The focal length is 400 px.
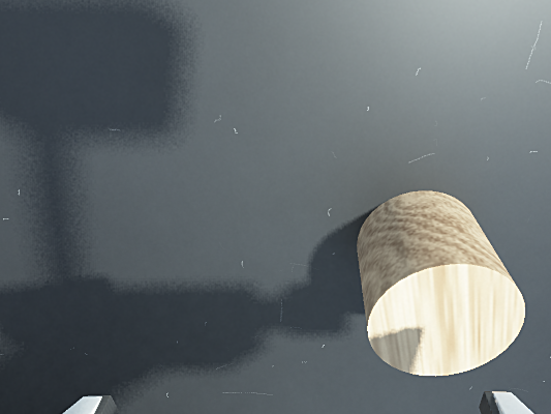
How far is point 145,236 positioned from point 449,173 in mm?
145

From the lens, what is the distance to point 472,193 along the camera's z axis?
0.173 metres

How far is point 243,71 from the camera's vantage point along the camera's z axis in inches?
6.23

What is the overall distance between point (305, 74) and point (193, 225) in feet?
0.289

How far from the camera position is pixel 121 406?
0.275 metres

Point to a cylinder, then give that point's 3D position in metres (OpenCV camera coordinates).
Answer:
(434, 287), at (0.056, 0.028, 0.136)

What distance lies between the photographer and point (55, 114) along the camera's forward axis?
176mm

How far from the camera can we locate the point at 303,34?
0.149 m

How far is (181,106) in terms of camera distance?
6.62 inches

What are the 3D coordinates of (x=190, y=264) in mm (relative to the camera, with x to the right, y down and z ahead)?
(-42, 29, 209)

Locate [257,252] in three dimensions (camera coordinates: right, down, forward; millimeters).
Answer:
(-8, 22, 202)

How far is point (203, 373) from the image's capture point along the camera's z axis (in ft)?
0.828

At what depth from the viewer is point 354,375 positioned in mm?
243
